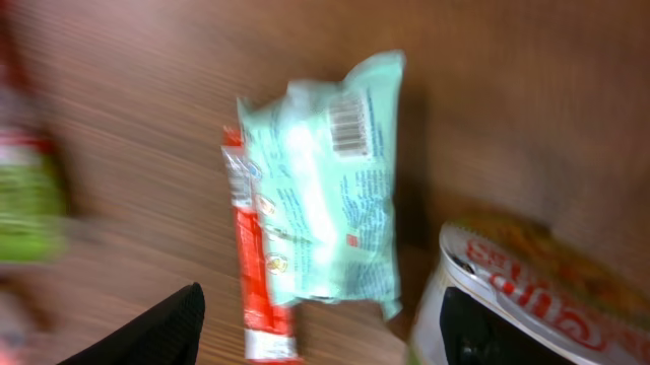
how long is the barcode at 346,107 actually, not in the image -> 2.5 cm
Planning a pinch grasp on the barcode at 346,107: how wide is it? -> 1.4 cm
Which sits further from the lens, the green snack bag at 319,136 or the packet at 267,317? -> The packet
